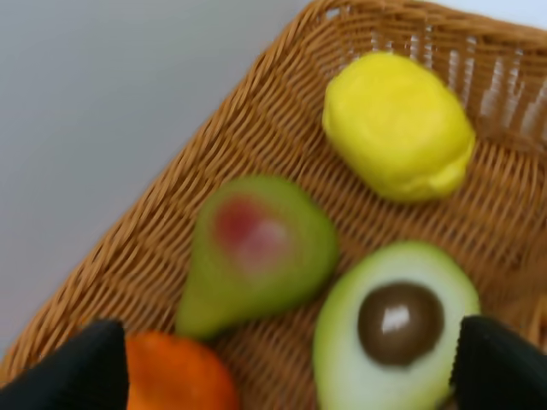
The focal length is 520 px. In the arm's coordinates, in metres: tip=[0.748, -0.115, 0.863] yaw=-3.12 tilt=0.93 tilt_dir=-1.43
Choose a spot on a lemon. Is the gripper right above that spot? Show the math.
Lemon: at (397, 127)
Where the gripper would land: (326, 398)
Gap right in the image ~ 0.039 m
Gap up in the image ~ 0.104 m
Image right, in the arm's axes = (cos(yaw), sin(yaw)) = (cos(-3.12), sin(-3.12)) = (-1.000, -0.022)
Image up, in the arm's axes = (-sin(yaw), cos(yaw)) = (0.022, -1.000)
Move = gap right * image right + gap up * image up = 0.039 * (-1.000, -0.022) + 0.104 * (0.022, -1.000) = (-0.037, -0.105) m
Goal = tip + move = (0.748, -0.115) + (-0.037, -0.105) = (0.711, -0.220) m
Distance to move = sqrt((-0.037)**2 + (-0.105)**2) = 0.111 m
Lined up (within 0.02 m)? 0.111 >= 0.02, so no
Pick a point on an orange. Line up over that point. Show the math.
Orange: at (175, 376)
Where the gripper would land: (326, 398)
Gap right in the image ~ -0.060 m
Gap up in the image ~ 0.010 m
Image right, in the arm's axes = (cos(yaw), sin(yaw)) = (cos(-3.12), sin(-3.12)) = (-1.000, -0.022)
Image up, in the arm's axes = (-sin(yaw), cos(yaw)) = (0.022, -1.000)
Move = gap right * image right + gap up * image up = -0.060 * (-1.000, -0.022) + 0.010 * (0.022, -1.000) = (0.060, -0.009) m
Goal = tip + move = (0.748, -0.115) + (0.060, -0.009) = (0.808, -0.124) m
Distance to move = sqrt(0.060**2 + (-0.009)**2) = 0.061 m
Lined up to begin with (within 0.02 m)? 0.061 >= 0.02, so no
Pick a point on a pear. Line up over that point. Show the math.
Pear: at (257, 251)
Where the gripper would land: (326, 398)
Gap right in the image ~ -0.023 m
Gap up in the image ~ 0.054 m
Image right, in the arm's axes = (cos(yaw), sin(yaw)) = (cos(-3.12), sin(-3.12)) = (-1.000, -0.022)
Image up, in the arm's axes = (-sin(yaw), cos(yaw)) = (0.022, -1.000)
Move = gap right * image right + gap up * image up = -0.023 * (-1.000, -0.022) + 0.054 * (0.022, -1.000) = (0.024, -0.053) m
Goal = tip + move = (0.748, -0.115) + (0.024, -0.053) = (0.772, -0.168) m
Distance to move = sqrt(0.024**2 + (-0.053)**2) = 0.058 m
Lined up to begin with (within 0.02 m)? 0.058 >= 0.02, so no
